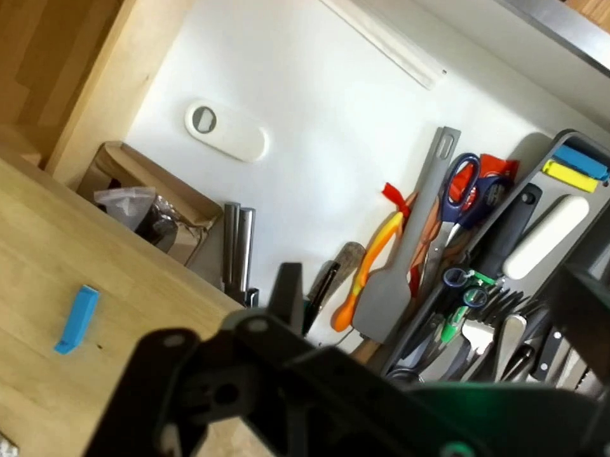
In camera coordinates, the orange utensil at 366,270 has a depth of 54 centimeters.
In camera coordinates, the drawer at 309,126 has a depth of 53 centimeters.
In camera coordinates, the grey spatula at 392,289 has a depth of 54 centimeters.
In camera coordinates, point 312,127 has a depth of 53 centimeters.
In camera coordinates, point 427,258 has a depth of 52 centimeters.
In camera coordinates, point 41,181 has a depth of 41 centimeters.
